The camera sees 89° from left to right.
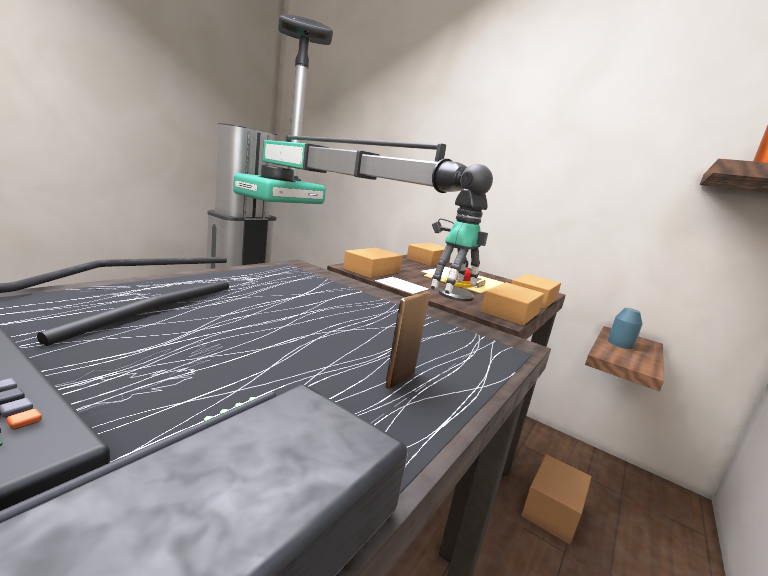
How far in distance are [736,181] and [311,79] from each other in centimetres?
220.6

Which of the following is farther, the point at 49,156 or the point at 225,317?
the point at 49,156

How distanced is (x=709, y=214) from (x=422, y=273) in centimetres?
110.5

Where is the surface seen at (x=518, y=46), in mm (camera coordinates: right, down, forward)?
(598, -1074, 1731)

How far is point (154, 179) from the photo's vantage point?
2156 millimetres

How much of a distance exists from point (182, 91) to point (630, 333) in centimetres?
247.8

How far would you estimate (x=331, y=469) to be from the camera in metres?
0.296

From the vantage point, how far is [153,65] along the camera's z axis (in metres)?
1.999

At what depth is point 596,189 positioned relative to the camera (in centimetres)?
163.6

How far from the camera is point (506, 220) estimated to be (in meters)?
1.868

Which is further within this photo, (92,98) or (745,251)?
(92,98)

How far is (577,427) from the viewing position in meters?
1.815

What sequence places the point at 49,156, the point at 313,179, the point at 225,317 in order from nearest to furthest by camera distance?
the point at 225,317, the point at 49,156, the point at 313,179

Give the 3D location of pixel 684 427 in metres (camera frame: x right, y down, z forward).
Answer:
(1.217, 0.565, 1.577)

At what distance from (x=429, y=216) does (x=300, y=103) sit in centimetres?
84.1

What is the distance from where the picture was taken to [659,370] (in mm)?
1291

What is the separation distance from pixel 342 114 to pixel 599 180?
147.6 cm

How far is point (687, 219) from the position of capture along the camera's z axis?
147.9cm

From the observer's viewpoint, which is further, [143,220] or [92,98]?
[143,220]

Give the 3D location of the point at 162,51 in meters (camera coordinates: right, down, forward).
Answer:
(-1.146, -1.224, 2.014)

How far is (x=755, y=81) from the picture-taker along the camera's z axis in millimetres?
1324

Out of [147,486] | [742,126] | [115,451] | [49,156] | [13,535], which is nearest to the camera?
[13,535]

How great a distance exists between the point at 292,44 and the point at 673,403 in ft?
9.297
